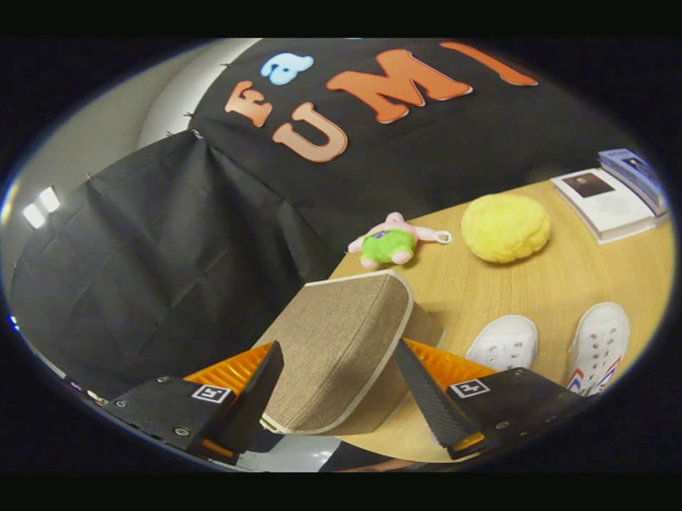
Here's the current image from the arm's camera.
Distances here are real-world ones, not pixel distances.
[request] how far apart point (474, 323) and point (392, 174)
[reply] Approx. 0.574 meters
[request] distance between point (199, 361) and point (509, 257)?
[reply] Approx. 1.024 meters
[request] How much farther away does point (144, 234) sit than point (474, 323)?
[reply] Approx. 0.361 meters
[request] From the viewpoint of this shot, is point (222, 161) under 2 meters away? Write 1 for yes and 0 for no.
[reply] 1
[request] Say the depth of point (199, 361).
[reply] Approx. 0.697 meters
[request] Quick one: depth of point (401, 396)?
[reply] Approx. 0.247 meters
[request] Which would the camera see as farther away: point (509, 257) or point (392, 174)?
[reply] Point (392, 174)
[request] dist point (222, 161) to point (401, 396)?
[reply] Approx. 1.162 meters
